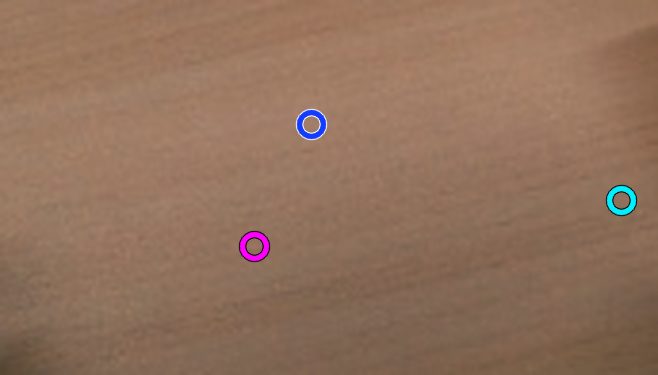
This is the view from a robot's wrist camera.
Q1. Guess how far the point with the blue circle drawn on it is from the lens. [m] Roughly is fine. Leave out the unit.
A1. 0.11

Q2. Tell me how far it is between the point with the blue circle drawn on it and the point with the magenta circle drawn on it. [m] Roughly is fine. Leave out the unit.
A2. 0.02

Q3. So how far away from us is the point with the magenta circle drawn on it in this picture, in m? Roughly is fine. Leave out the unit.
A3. 0.11

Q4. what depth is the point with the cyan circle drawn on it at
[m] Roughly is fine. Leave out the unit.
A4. 0.11

